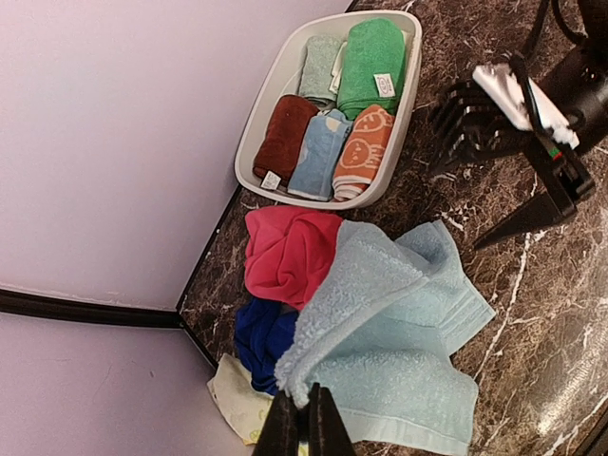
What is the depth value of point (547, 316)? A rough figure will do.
It's roughly 300 millimeters from the lens.
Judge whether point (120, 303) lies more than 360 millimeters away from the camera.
yes
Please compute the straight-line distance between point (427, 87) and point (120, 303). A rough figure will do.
It's about 700 millimeters.
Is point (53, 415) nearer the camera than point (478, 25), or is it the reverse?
Should be point (53, 415).
